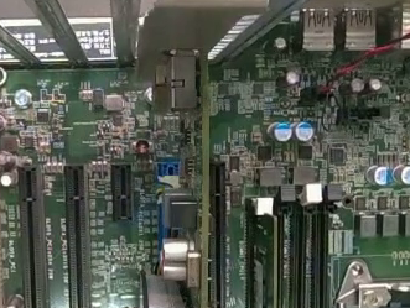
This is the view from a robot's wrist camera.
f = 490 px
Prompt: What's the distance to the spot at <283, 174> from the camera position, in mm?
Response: 228 millimetres

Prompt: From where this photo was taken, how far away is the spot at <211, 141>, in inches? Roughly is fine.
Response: 9 inches

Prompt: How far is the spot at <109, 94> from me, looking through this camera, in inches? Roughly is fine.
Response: 8 inches

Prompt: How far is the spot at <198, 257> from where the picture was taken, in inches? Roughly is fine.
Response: 5 inches

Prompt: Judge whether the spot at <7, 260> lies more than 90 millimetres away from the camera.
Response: Yes

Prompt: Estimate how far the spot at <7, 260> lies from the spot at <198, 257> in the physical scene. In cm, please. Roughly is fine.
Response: 12 centimetres

